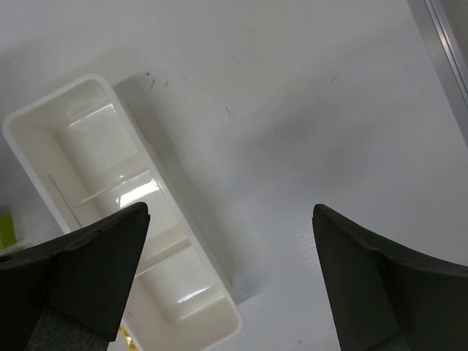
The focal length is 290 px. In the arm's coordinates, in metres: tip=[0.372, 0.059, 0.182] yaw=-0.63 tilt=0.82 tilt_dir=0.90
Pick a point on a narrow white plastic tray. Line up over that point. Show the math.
Narrow white plastic tray: pixel (75, 140)
Going straight down, the gripper lands at: (230, 182)
Gap right in the image: about -0.162 m
Gap up in the image: about 0.045 m
Image right, in the arm's axes = (cos(yaw), sin(yaw)) = (cos(-0.63), sin(-0.63)) = (0.808, -0.589)
Image up, in the arm's axes = (-sin(yaw), cos(yaw)) = (0.589, 0.808)
Move = gap right * image right + gap up * image up = -0.162 * (0.808, -0.589) + 0.045 * (0.589, 0.808) = (-0.104, 0.132) m
Goal = tip + move = (0.372, 0.059) + (-0.104, 0.132) = (0.268, 0.191) m
Distance to move = sqrt((-0.104)^2 + 0.132^2) = 0.168 m
Already lined up (within 0.02 m)? 0.168 >= 0.02, so no
